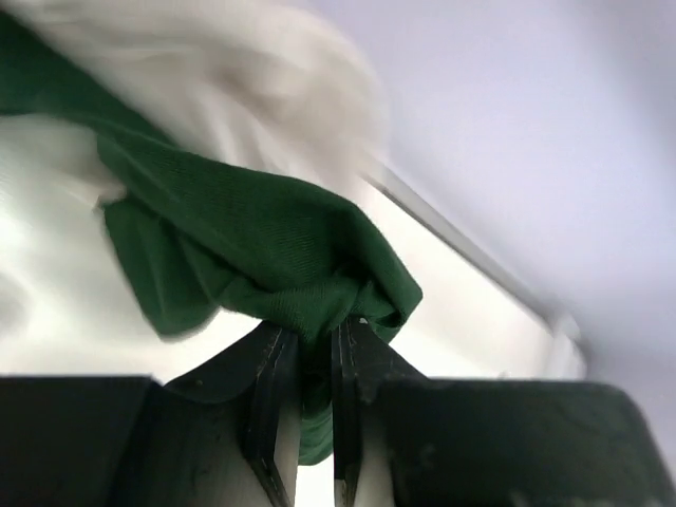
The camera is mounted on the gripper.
| sensor-to-point at (602,121) distance | 28 centimeters. |
| the point at (154,50) range from camera | 24 centimeters. |
| lens-to-point at (571,34) distance | 23 centimeters. |
